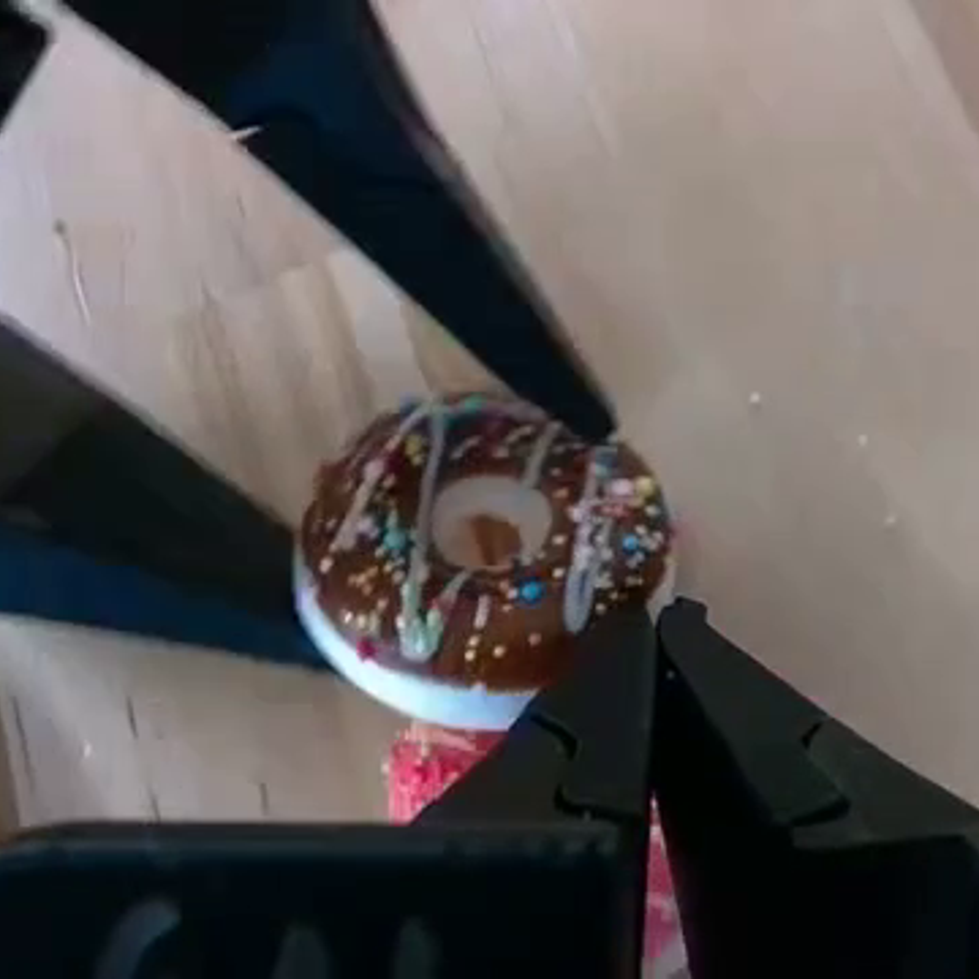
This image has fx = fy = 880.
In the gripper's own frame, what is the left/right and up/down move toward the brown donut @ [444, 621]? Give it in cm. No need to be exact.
Slide 3 cm left and 1 cm up.
